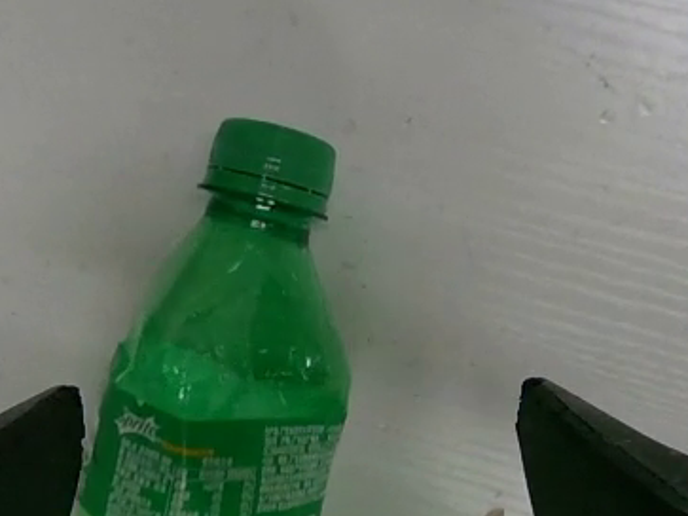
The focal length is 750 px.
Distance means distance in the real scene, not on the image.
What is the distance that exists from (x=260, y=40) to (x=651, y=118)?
0.316ft

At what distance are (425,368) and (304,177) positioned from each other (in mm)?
61

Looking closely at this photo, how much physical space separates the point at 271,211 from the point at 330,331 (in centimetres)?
3.2

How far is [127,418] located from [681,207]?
13.5 centimetres

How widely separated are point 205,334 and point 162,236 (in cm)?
5.3

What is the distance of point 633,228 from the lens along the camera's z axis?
181 mm

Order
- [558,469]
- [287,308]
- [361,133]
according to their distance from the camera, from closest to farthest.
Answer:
[558,469] → [287,308] → [361,133]

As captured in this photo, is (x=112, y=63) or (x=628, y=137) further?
(x=112, y=63)

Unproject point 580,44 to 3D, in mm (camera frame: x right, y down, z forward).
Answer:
(55, -49, 178)

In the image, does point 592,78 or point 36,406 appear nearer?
point 36,406

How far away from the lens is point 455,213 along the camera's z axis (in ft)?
0.620

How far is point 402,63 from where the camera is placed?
186mm

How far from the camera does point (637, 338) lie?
0.606ft

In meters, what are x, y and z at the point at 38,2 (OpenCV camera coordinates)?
(-0.082, -0.068, 0.202)

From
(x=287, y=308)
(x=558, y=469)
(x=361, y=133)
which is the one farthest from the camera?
(x=361, y=133)

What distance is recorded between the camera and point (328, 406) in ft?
0.555

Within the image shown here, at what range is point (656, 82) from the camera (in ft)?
0.576

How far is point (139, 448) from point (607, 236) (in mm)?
119

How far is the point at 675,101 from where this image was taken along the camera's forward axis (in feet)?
0.576

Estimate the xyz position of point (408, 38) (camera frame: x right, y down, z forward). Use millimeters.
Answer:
(16, -53, 185)

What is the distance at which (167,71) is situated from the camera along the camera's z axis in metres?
0.198

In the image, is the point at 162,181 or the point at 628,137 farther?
the point at 162,181

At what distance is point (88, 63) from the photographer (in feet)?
0.664
